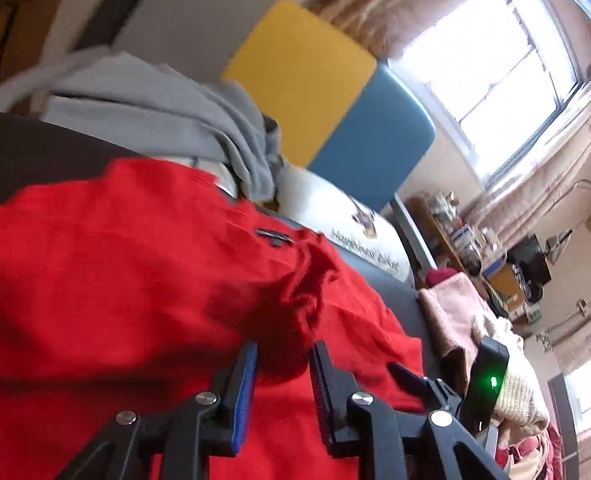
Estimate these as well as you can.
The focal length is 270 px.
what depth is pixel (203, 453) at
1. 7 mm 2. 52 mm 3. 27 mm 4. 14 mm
2

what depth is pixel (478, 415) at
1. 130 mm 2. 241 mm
1

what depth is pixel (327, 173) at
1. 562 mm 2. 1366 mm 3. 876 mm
3

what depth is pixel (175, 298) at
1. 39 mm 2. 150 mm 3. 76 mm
2

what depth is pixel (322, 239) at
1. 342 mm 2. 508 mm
1

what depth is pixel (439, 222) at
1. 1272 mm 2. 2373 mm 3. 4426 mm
1

